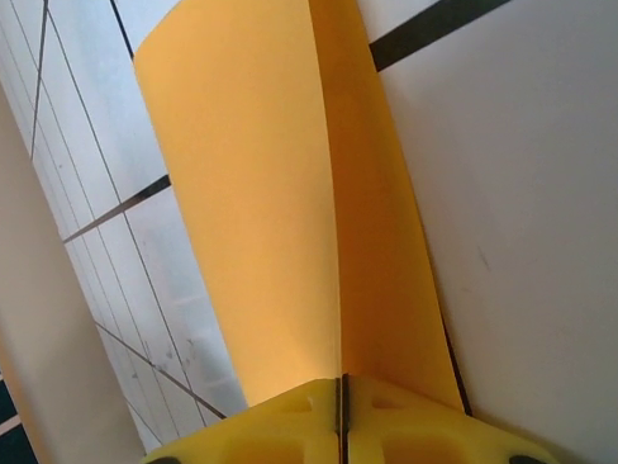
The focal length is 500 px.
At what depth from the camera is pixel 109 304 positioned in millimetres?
427

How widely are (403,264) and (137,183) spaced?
155 millimetres

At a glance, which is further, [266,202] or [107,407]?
[107,407]

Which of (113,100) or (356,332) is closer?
(356,332)

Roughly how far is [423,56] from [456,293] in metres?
0.033

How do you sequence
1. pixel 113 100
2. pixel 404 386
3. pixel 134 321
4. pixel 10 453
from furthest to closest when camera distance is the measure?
pixel 10 453, pixel 134 321, pixel 113 100, pixel 404 386

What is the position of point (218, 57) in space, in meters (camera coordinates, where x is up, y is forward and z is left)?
(0.036, 0.103, 0.019)

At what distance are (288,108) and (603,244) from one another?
2.19 inches

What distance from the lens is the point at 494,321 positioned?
6.7 cm

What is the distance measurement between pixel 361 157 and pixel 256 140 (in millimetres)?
34

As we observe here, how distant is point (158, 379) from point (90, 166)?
5.81 inches

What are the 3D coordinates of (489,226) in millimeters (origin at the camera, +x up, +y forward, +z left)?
(1, 62, -23)

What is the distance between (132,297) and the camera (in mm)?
313

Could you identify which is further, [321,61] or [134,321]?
[134,321]

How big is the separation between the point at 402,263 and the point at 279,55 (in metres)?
0.041

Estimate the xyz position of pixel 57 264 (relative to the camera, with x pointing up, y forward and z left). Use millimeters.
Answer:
(-39, 623, 306)

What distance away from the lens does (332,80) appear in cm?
7.4

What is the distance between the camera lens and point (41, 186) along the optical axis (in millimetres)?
617

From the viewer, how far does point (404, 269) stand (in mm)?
76

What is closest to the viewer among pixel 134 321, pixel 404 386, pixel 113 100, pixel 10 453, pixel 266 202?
pixel 404 386

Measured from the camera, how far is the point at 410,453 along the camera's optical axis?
0.071 m

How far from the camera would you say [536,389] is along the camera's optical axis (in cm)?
6.4

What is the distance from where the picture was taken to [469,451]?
0.211 feet
